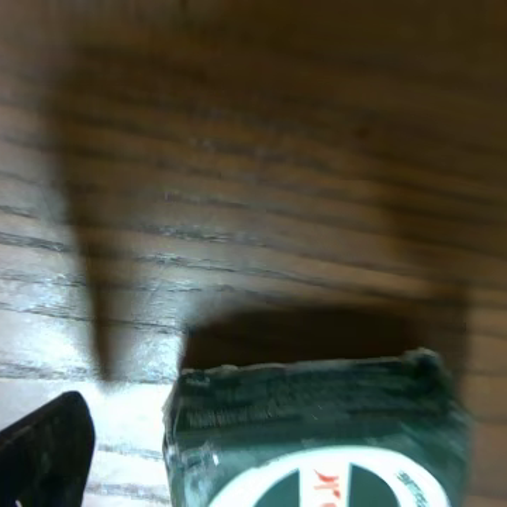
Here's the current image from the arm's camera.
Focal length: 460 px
> Could you estimate how far the teal packet at (316, 434) is from the camera?
approximately 8.7 centimetres
> How much left-right adjustment before the fingers are lined up with the teal packet at (316, 434)?
right 0.2 centimetres
